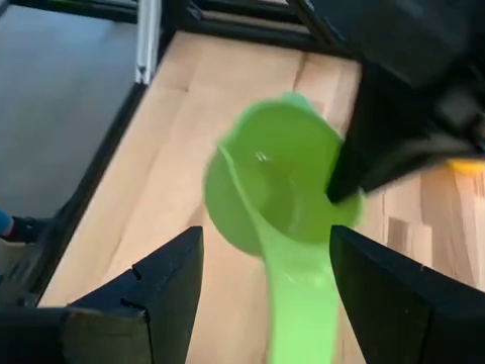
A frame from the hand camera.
my fingertips and the green measuring cup at (272, 212), less than 0.053 meters apart? Answer: No
